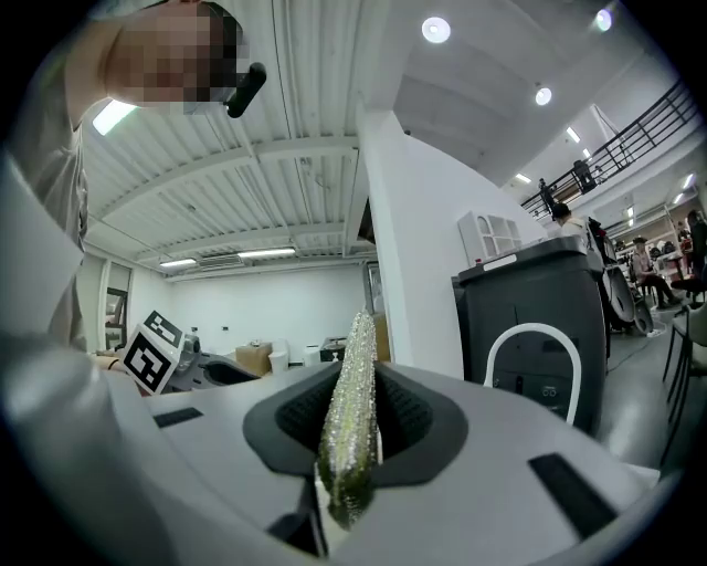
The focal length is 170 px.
Determine whether the point at <222, 219> is positioned at a distance of less than 4 ft from the camera. Reply YES or NO.
=> NO
Determine whether the point at <220, 180> is located at a distance greater than 3 ft from the camera. Reply YES or NO.
=> YES
Is the point at <355, 284> in excess of 6.1 ft from the lens? Reply YES or NO.
=> YES
how far away is the point at <219, 289> from the camera in this shot
=> Looks like 12.9 ft.
please estimate depth for the point at <349, 238>
=> Roughly 10.5 ft from the viewpoint.
